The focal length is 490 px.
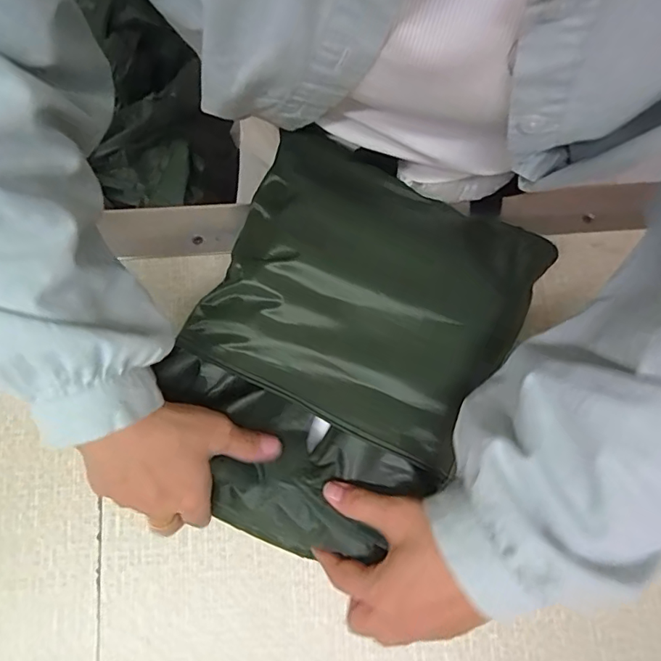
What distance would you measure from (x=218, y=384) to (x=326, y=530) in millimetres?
121

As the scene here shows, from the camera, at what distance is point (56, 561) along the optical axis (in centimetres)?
37.8

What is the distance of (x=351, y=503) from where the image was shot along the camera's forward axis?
1.038 ft

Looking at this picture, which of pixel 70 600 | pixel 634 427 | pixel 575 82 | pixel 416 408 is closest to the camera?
pixel 575 82

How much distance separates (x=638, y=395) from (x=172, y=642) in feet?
1.203

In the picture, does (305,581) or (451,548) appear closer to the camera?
(451,548)

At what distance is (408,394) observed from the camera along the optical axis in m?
0.339

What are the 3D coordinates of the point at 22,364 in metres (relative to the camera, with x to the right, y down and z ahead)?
(-0.142, 0.016, 0.222)

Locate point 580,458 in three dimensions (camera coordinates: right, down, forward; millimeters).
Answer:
(119, 61, 238)

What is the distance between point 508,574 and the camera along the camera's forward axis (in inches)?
9.88

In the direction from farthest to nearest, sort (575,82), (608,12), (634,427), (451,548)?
(451,548)
(634,427)
(575,82)
(608,12)

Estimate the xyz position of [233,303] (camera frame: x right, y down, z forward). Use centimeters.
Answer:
(-6.6, -1.8, 33.3)

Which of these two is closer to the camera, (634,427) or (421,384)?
(634,427)

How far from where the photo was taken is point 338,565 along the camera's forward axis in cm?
31.9

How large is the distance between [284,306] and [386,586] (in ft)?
0.597

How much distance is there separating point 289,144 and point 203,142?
2.278 feet

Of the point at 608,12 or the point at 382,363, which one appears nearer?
the point at 608,12

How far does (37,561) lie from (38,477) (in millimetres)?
64

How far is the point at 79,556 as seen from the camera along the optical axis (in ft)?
1.249

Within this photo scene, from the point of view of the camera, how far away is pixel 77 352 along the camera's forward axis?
0.226 meters

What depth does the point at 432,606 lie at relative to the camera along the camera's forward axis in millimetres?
274

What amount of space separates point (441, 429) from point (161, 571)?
24.7cm

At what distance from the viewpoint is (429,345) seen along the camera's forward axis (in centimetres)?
34.8
